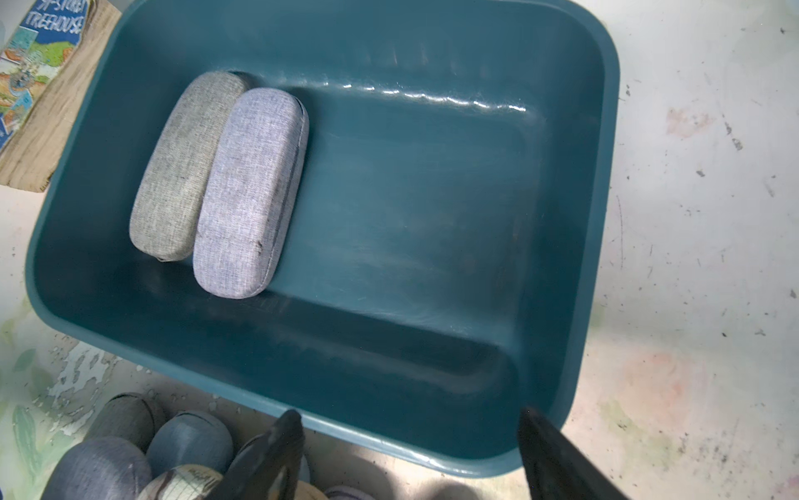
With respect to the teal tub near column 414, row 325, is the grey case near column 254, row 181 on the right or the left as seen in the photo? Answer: left
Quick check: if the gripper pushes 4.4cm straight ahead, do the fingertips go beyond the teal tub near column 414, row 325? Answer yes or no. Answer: No
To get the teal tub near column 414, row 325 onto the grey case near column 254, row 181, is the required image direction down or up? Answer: up
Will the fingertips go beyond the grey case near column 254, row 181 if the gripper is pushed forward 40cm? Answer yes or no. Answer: Yes
